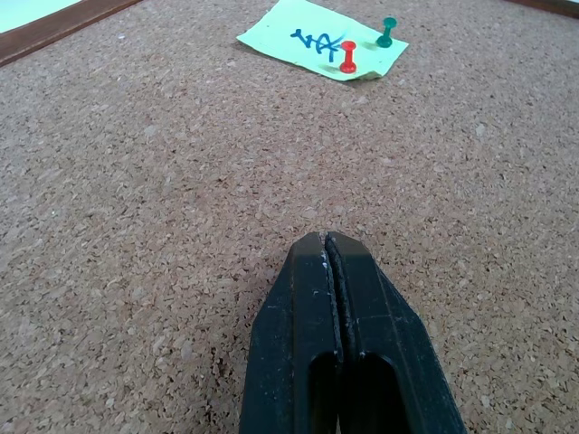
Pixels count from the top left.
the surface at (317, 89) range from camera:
15.5 centimeters.
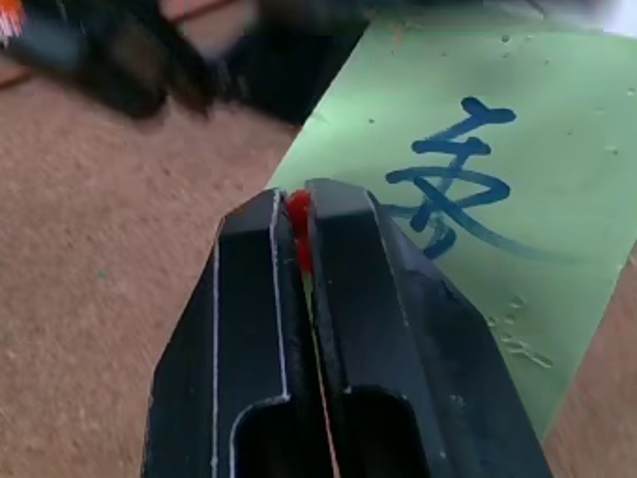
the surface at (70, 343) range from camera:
22.6 centimeters.
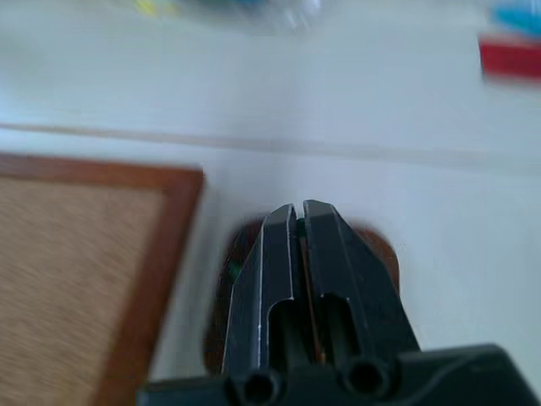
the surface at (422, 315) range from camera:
15.3 centimeters.
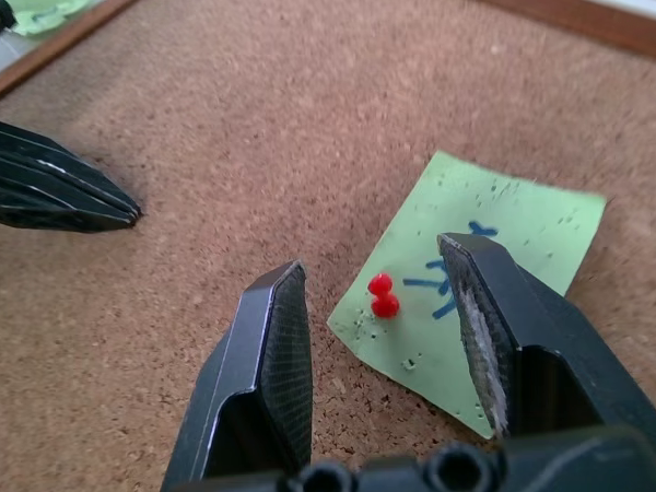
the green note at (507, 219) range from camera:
13.2 centimeters.
